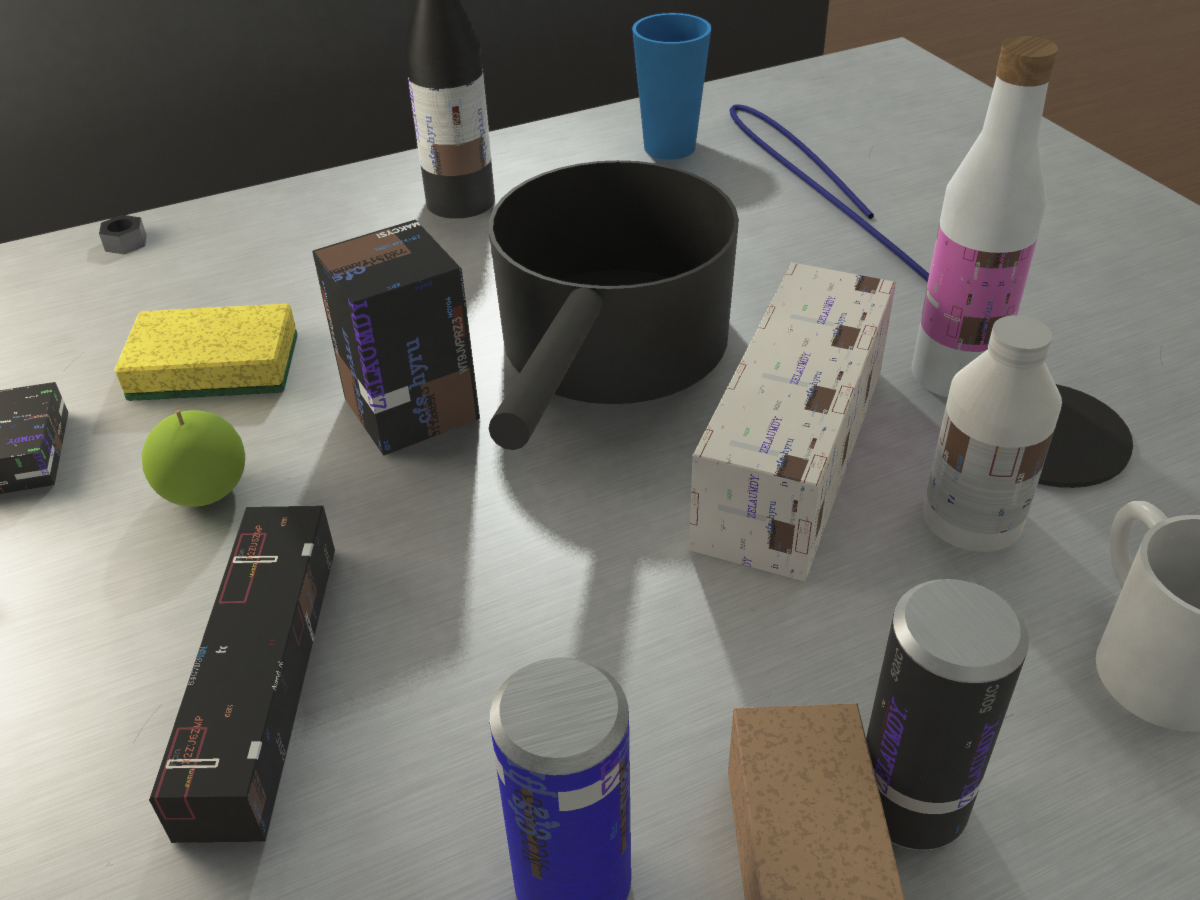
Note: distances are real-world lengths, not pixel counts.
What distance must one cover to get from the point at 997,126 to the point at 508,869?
48.9 cm

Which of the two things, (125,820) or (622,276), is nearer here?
(125,820)

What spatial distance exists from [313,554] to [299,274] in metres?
0.351

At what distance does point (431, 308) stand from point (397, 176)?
0.378m

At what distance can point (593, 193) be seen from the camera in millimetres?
854

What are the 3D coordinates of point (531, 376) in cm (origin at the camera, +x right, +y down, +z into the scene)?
(-3.7, -3.9, 61.3)

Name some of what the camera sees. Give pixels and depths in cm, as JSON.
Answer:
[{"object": "box", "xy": [790, 421], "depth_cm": 64.3}]

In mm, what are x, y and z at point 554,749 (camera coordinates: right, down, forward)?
(-17, 110, 419)

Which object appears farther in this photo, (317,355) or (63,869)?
(317,355)

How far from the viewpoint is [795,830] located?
0.480m

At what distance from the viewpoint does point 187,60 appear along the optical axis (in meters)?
1.087

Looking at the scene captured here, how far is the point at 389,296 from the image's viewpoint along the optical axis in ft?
2.219

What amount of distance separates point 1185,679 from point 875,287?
306 millimetres

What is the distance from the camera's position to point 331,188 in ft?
3.336

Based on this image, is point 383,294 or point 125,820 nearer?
point 125,820

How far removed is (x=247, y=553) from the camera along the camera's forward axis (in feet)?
2.065

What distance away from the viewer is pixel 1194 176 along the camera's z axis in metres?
2.578

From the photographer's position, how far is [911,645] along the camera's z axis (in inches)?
17.82
